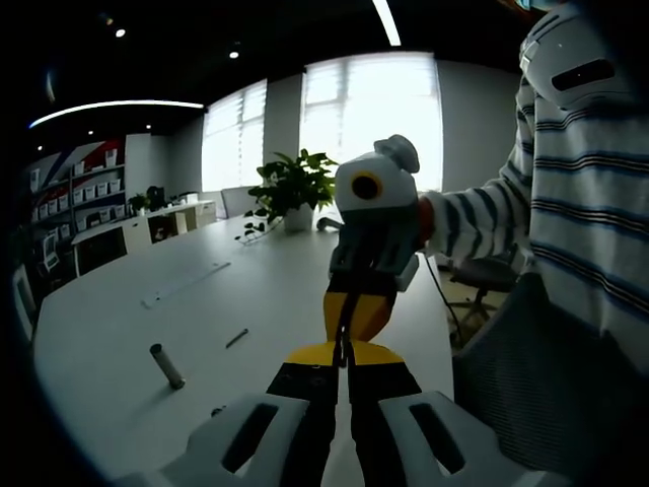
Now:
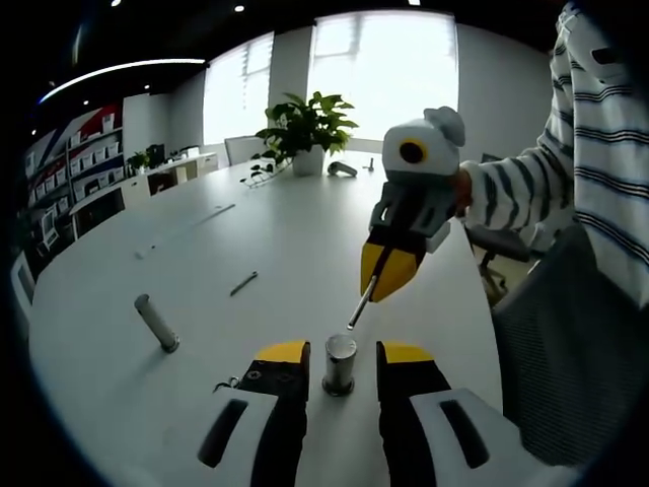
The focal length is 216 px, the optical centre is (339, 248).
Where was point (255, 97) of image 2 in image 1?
[250, 146]
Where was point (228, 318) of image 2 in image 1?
[226, 364]
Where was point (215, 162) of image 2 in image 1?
[213, 210]
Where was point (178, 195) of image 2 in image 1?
[179, 247]
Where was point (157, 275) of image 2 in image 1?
[164, 325]
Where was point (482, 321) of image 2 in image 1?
[445, 364]
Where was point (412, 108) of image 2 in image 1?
hidden
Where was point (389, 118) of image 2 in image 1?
hidden
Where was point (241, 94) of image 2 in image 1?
[237, 143]
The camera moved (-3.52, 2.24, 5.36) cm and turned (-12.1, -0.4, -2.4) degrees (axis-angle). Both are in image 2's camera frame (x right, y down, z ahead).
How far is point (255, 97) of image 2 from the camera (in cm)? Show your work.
Match in image 1: (250, 146)
Lens distortion: too large to triangulate
Depth by eye ≈ 247.4 cm
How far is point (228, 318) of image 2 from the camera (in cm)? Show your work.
Match in image 1: (226, 364)
Lens distortion: too large to triangulate
Depth by eye ≈ 20.7 cm
